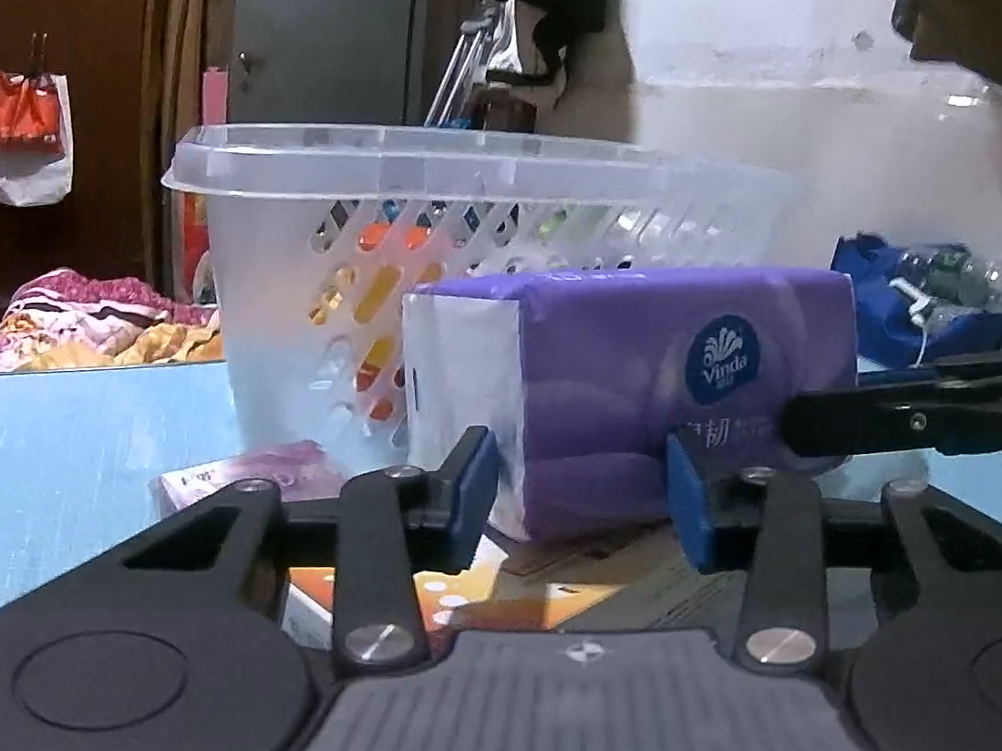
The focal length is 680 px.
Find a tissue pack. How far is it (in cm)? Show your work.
Position in the image: (580, 370)
Edge pixels: (626, 271), (636, 522)
Size in the image = √((636 − 626)² + (522 − 271)²) = 251 px
Real size ≈ 6.0 cm
Distance = focal length × real size / size in the image = 680 × 6.0 / 251 = 16.3 cm
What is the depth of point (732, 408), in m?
0.175
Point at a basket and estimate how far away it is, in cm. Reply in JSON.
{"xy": [327, 221], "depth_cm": 21.1}
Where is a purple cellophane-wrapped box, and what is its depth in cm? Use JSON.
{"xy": [302, 468], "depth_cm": 19.8}
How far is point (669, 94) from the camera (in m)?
1.289
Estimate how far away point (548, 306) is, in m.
0.146
